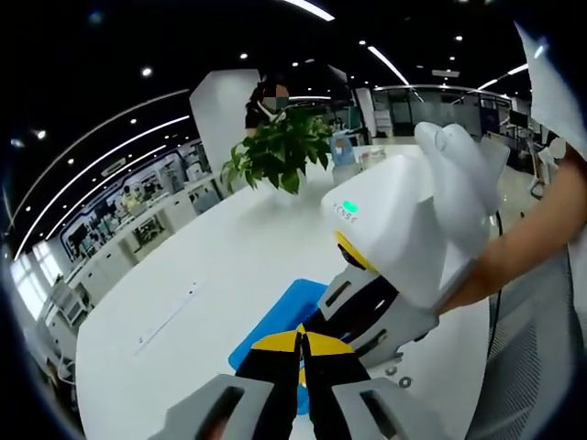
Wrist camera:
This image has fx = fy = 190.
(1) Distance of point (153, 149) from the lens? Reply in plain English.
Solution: Point (153, 149) has a depth from the camera of 3383 millimeters.
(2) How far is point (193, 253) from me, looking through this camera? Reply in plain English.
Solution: The range from the camera to point (193, 253) is 581 millimeters.
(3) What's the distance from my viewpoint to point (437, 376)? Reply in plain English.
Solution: Measured from the camera, point (437, 376) is 147 millimeters away.
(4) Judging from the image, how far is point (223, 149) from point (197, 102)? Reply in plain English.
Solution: The vector from point (223, 149) to point (197, 102) has a length of 983 millimeters.
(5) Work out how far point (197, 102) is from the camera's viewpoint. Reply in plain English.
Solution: In camera coordinates, point (197, 102) has a depth of 2154 millimeters.
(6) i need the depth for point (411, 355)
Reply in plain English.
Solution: Measured from the camera, point (411, 355) is 188 millimeters away.
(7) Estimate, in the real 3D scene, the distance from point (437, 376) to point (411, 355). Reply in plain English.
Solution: The vector from point (437, 376) to point (411, 355) has a length of 51 millimeters.
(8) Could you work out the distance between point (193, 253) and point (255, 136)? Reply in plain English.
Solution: As the crow flies, point (193, 253) to point (255, 136) is 441 millimeters.
